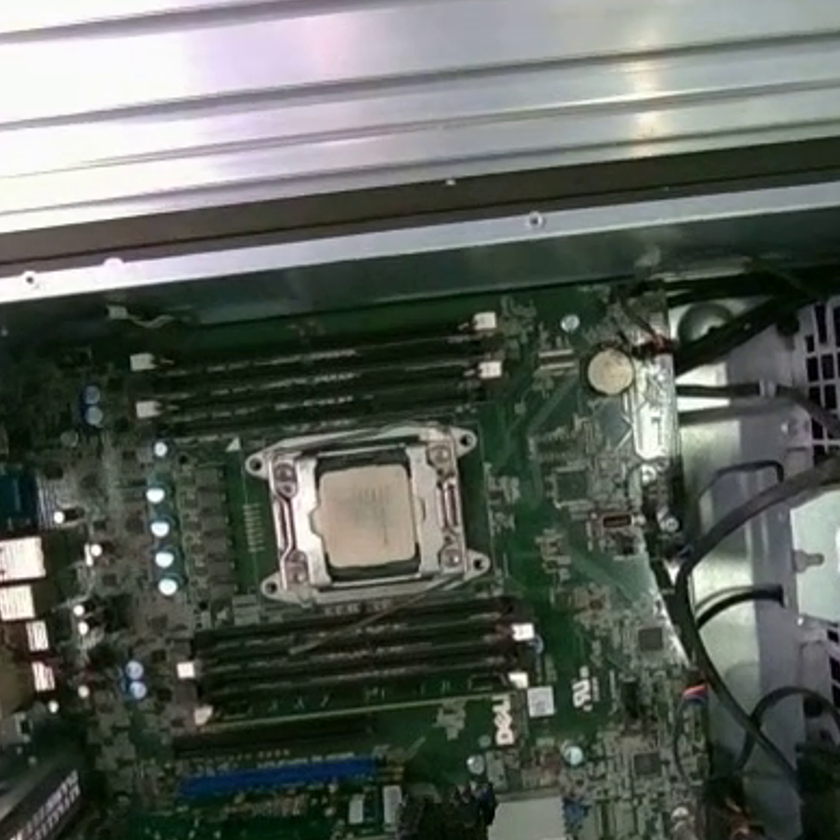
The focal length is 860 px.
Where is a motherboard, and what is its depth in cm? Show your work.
Pixel: (363, 535)
Edges: (17, 627), (658, 596)
Apparent size = √((658 - 17)² + (627 - 596)²) = 642 px
Actual size ≈ 28.7 cm
Distance = focal length × actual size / apparent size = 860 × 28.7 / 642 = 38.4 cm
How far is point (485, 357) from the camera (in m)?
0.370
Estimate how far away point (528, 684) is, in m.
0.394
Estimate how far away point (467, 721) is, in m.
0.396
